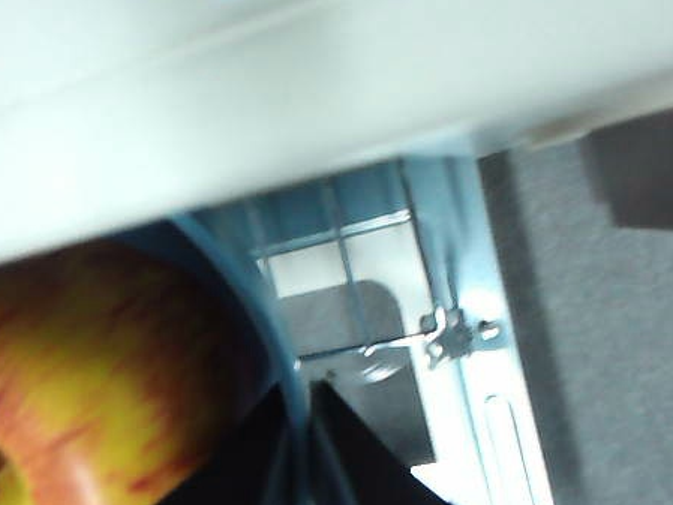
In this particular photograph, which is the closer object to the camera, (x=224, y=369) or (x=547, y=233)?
(x=224, y=369)

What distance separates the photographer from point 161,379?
107 mm

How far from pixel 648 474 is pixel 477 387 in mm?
71

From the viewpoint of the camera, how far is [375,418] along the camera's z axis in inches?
9.93

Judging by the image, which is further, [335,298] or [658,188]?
[335,298]

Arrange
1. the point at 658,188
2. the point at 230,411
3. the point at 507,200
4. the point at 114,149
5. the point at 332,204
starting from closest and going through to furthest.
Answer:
the point at 114,149, the point at 658,188, the point at 230,411, the point at 332,204, the point at 507,200

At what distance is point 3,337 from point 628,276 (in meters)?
0.207

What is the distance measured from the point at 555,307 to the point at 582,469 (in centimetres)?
6.2

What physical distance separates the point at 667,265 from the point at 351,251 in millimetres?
108

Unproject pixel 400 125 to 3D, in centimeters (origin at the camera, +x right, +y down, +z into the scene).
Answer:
(0.5, -1.0, 5.3)

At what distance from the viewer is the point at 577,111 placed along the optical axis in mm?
67

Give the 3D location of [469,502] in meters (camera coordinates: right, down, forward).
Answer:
(0.048, 0.091, 0.247)

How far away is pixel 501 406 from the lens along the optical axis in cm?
24.0

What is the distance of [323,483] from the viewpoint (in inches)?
4.05

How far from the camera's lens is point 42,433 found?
10.1cm

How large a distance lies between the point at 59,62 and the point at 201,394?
2.64 inches

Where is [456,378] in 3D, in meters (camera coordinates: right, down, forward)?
(0.042, 0.044, 0.239)

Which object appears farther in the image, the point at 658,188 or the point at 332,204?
the point at 332,204

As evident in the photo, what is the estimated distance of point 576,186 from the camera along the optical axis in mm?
242

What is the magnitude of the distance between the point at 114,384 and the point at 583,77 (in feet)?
0.271

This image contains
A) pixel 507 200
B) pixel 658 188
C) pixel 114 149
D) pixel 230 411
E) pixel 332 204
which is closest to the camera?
pixel 114 149

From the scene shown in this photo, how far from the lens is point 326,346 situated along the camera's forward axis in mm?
248

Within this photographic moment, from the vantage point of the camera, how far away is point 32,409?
102mm
